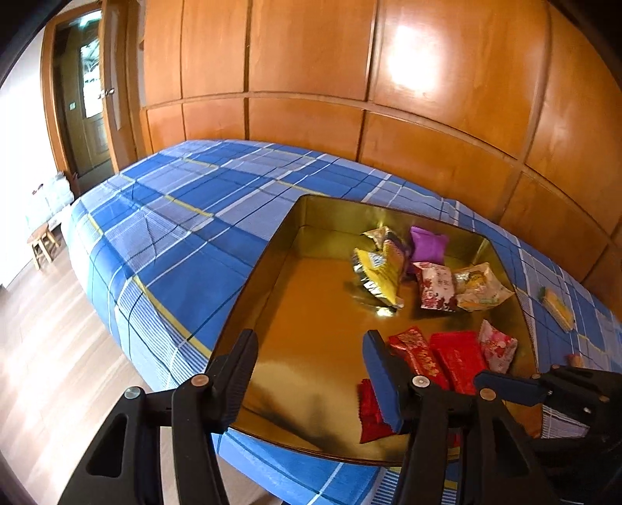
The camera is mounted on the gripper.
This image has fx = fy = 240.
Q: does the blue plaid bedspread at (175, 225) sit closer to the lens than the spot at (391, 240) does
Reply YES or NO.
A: NO
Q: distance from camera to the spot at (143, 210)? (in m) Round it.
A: 0.36 meters
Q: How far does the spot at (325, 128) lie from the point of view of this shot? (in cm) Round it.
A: 54 centimeters
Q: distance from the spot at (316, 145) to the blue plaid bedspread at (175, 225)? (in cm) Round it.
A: 44 centimeters
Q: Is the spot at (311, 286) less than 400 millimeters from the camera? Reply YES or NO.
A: YES
